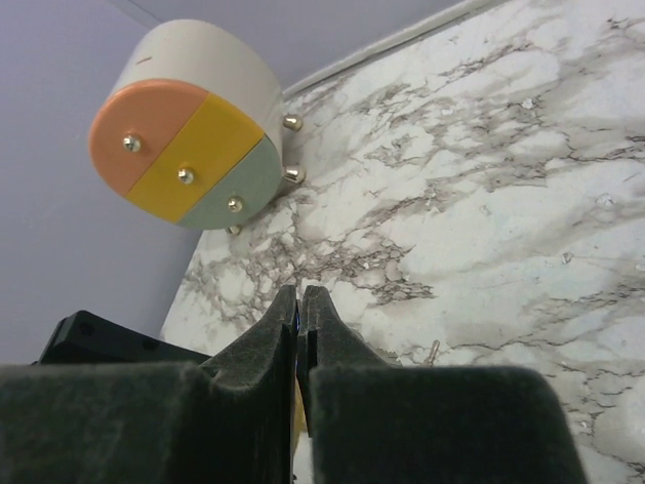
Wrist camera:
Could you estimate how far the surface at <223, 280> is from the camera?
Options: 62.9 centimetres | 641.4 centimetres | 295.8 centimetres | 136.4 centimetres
62.9 centimetres
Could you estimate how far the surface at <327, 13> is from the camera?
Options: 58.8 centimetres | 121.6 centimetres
58.8 centimetres
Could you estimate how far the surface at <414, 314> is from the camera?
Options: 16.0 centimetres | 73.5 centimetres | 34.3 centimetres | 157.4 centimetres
34.3 centimetres
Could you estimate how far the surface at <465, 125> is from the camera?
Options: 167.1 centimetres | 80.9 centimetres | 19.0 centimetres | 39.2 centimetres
39.2 centimetres
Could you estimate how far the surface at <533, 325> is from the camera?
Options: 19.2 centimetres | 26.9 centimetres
26.9 centimetres
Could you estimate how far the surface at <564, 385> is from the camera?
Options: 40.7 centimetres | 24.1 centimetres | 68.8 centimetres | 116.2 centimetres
24.1 centimetres
